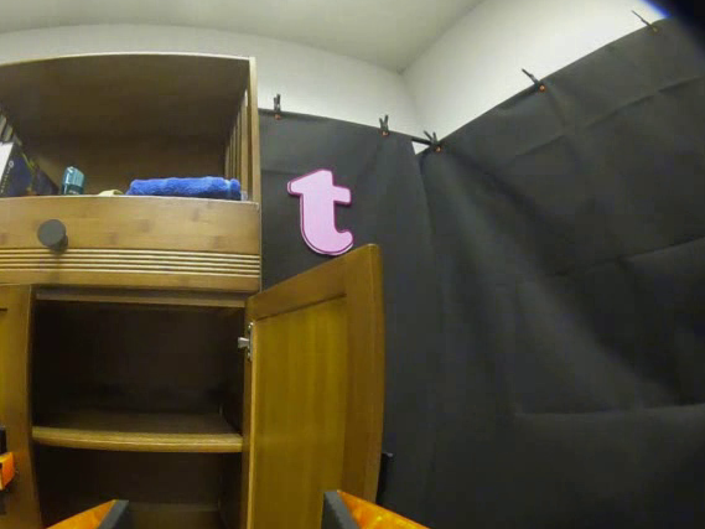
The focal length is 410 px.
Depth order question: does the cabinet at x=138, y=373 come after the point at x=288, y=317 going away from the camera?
Yes
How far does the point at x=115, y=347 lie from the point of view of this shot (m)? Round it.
Approximately 0.69m.
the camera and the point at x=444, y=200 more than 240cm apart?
No
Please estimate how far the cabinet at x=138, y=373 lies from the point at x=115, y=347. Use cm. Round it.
Close to 8cm.
